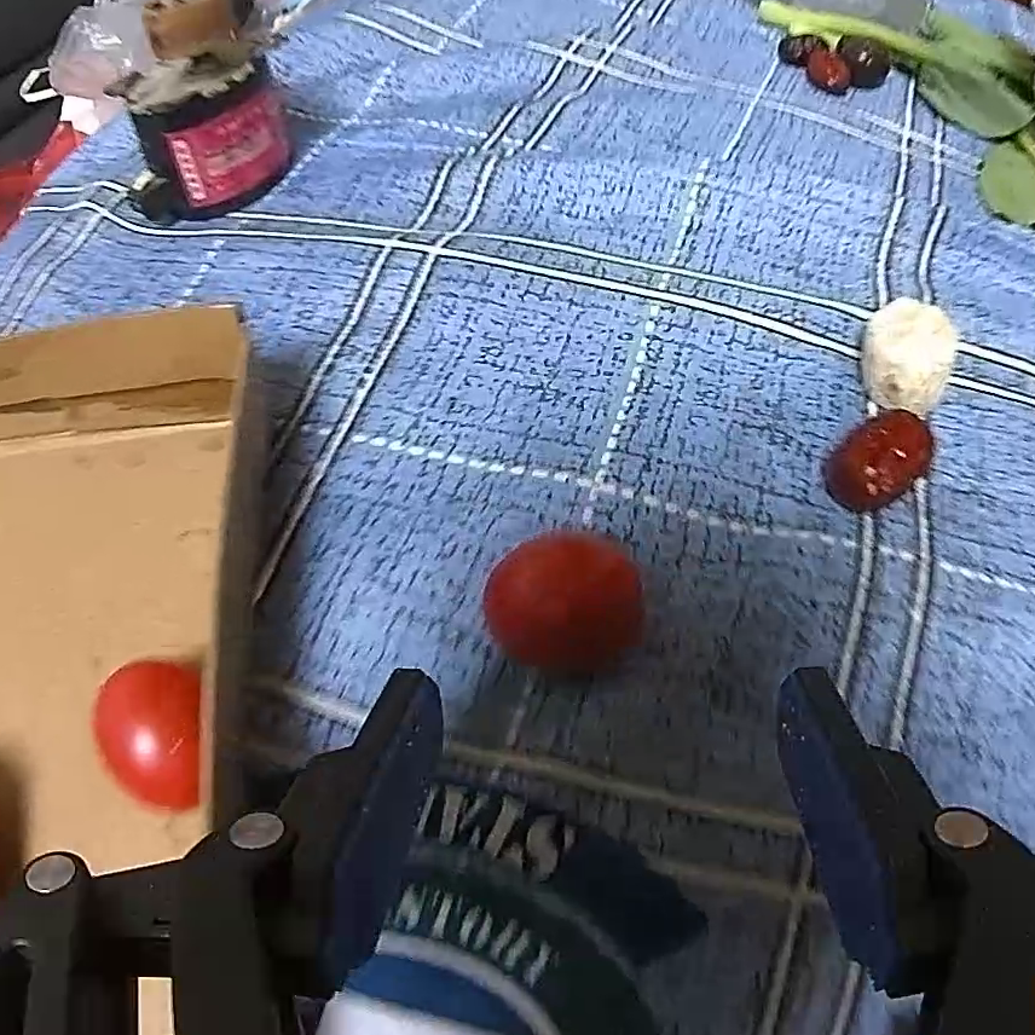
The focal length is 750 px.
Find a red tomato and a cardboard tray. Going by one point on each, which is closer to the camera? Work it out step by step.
Red tomato: at (564, 601), depth ≈ 14.5 cm
Cardboard tray: at (17, 414), depth ≈ 17.0 cm
Depths: 14.5 < 17.0
Closer: red tomato
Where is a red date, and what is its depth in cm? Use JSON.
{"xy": [878, 458], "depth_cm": 17.7}
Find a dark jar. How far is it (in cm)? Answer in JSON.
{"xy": [210, 123], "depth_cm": 21.4}
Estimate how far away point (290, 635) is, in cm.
16.0
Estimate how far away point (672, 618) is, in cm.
16.8
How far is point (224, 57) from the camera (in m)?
0.210
